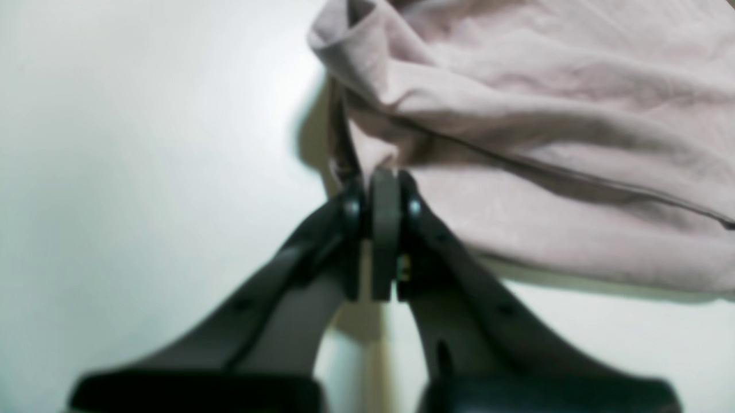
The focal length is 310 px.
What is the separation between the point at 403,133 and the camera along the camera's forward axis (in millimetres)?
128

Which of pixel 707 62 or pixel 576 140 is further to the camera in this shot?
pixel 707 62

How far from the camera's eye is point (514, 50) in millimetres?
155

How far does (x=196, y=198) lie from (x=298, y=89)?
2.35 inches

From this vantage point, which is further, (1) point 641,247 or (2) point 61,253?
(1) point 641,247

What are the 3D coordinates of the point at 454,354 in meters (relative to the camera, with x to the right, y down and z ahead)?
(0.018, 0.033, 0.071)

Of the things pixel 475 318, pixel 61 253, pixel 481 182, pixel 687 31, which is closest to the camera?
pixel 475 318

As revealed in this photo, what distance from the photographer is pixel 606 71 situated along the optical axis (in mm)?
163

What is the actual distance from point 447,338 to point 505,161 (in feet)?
0.335

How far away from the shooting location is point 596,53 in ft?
0.532

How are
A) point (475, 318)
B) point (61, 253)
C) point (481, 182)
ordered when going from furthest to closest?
point (481, 182) → point (61, 253) → point (475, 318)

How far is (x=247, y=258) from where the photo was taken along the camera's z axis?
0.119 meters

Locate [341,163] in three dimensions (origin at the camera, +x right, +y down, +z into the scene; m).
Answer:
(-0.013, -0.018, 0.125)

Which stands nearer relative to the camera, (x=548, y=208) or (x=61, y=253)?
(x=61, y=253)

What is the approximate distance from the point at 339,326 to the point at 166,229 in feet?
0.242

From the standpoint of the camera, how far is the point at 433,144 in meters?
0.138

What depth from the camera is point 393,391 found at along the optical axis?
0.420 feet

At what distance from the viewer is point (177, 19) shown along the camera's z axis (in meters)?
0.121

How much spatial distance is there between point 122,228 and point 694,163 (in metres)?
0.269

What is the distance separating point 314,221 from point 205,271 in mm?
54

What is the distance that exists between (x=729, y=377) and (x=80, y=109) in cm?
36.1

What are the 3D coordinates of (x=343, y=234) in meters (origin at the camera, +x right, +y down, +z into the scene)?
(-0.009, 0.007, 0.093)

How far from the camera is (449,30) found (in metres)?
0.150
